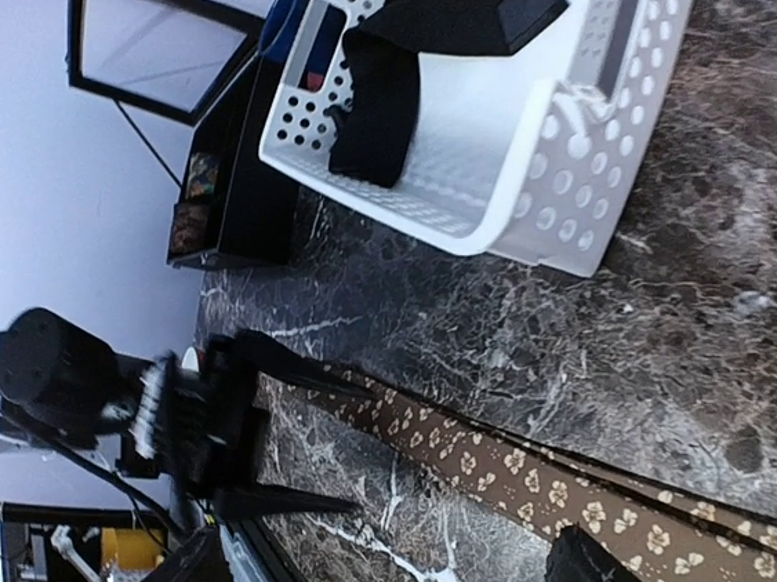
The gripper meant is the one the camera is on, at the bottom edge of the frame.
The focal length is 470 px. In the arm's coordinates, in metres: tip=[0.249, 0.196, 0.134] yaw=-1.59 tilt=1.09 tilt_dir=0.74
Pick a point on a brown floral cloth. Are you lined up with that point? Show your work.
Brown floral cloth: at (756, 578)
Where the gripper would land if lowered vertically: (634, 488)
Offset right in the image ~ 0.054 m
Offset up in the image ~ -0.037 m
Image right, in the arm's axes = (cos(yaw), sin(yaw)) = (cos(-1.59), sin(-1.59)) = (-0.019, -1.000)
Image up, in the arm's axes = (-sin(yaw), cos(yaw)) = (1.000, -0.019)
Move = offset right * image right + offset up * image up = 0.054 * (-0.019, -1.000) + (-0.037) * (1.000, -0.019) = (-0.038, -0.053) m
Goal = tip + move = (0.249, 0.196) + (-0.038, -0.053) = (0.211, 0.143) m
Distance to move = sqrt((-0.038)**2 + (-0.053)**2) = 0.065 m
Lined up (within 0.02 m)? 0.065 >= 0.02, so no
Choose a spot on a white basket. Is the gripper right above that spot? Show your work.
White basket: at (527, 151)
Where the gripper would land if lowered vertically: (634, 488)
Offset right in the image ~ 0.014 m (measured parallel to the ground, though from here the point appears left of the landing spot)
Offset up in the image ~ 0.110 m
Image right, in the arm's axes = (cos(yaw), sin(yaw)) = (cos(-1.59), sin(-1.59)) = (-0.019, -1.000)
Image up, in the arm's axes = (-sin(yaw), cos(yaw)) = (1.000, -0.019)
Move = offset right * image right + offset up * image up = 0.014 * (-0.019, -1.000) + 0.110 * (1.000, -0.019) = (0.110, -0.016) m
Goal = tip + move = (0.249, 0.196) + (0.110, -0.016) = (0.359, 0.180) m
Distance to move = sqrt(0.110**2 + (-0.016)**2) = 0.111 m
Lined up (within 0.02 m)? 0.111 >= 0.02, so no
